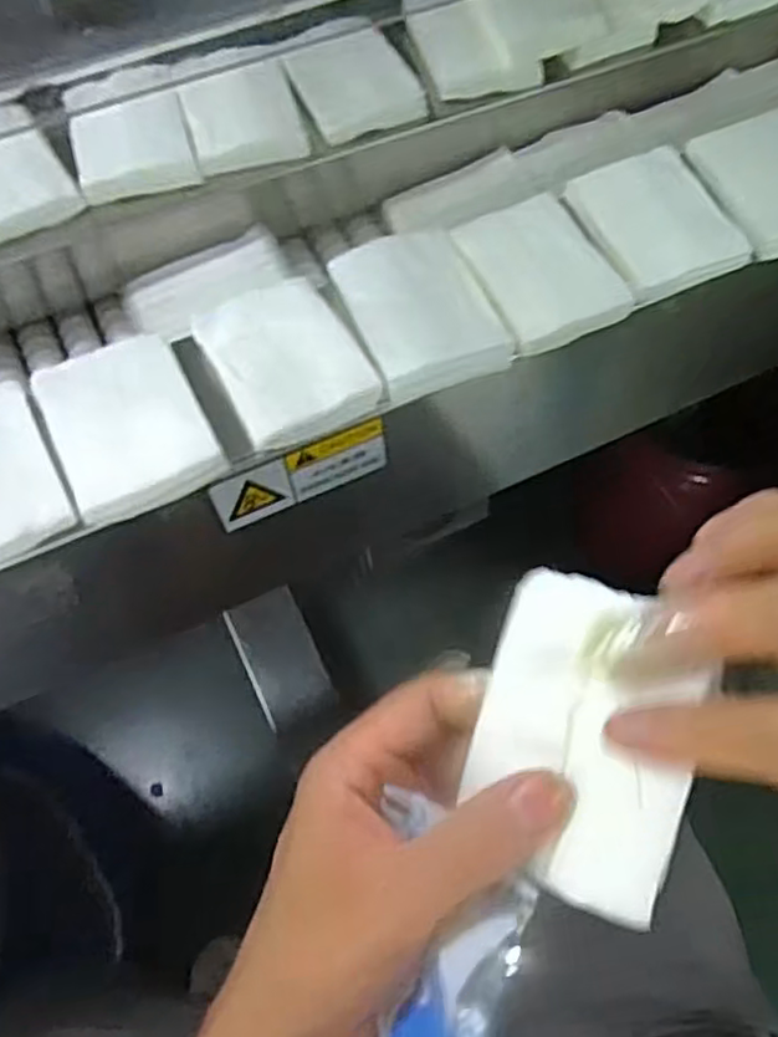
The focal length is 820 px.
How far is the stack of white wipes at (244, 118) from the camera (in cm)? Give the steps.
Endpoints: (191, 136), (297, 106)
True size ≈ 7.3 cm
Size in pixels = √((297 - 191)² + (136 - 106)²) = 110 px
Depth = focal length · true size / size in pixels = 820 · 7.3 / 110 = 54.4 cm
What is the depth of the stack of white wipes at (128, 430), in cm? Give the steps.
Endpoints: (101, 347), (162, 502)
True size ≈ 8.9 cm
Size in pixels = √((162 - 101)² + (502 - 347)²) = 167 px
Depth = focal length · true size / size in pixels = 820 · 8.9 / 167 = 43.7 cm
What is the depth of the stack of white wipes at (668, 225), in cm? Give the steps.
Endpoints: (612, 163), (701, 283)
True size ≈ 8.9 cm
Size in pixels = √((701 - 612)² + (283 - 163)²) = 149 px
Depth = focal length · true size / size in pixels = 820 · 8.9 / 149 = 49.0 cm
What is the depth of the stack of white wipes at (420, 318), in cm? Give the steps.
Endpoints: (383, 235), (457, 382)
True size ≈ 9.4 cm
Size in pixels = √((457 - 383)² + (382 - 235)²) = 165 px
Depth = focal length · true size / size in pixels = 820 · 9.4 / 165 = 46.7 cm
